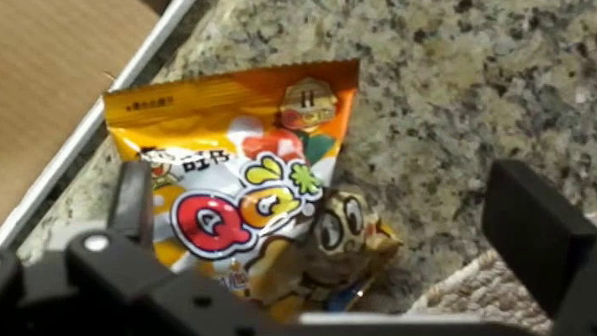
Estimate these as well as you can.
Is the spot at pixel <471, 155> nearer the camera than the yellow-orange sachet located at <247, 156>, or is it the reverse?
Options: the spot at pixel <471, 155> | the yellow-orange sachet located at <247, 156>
the yellow-orange sachet located at <247, 156>

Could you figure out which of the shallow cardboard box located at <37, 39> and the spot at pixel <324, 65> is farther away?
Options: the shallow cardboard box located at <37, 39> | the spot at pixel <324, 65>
the shallow cardboard box located at <37, 39>

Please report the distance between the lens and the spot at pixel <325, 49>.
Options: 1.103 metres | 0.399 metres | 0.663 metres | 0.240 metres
0.240 metres

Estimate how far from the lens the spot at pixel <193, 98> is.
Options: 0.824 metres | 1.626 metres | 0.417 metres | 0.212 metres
0.212 metres

